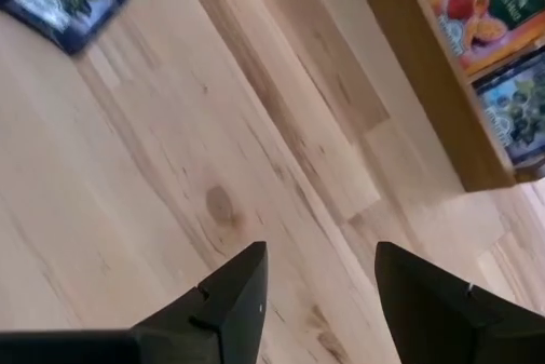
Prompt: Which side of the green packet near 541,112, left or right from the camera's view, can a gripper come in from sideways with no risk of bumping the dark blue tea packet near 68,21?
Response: right

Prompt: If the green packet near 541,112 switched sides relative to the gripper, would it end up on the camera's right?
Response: no

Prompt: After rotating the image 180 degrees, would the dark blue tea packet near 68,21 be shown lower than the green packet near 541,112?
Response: yes

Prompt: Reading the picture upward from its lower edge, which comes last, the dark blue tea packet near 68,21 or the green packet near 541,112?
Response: the dark blue tea packet

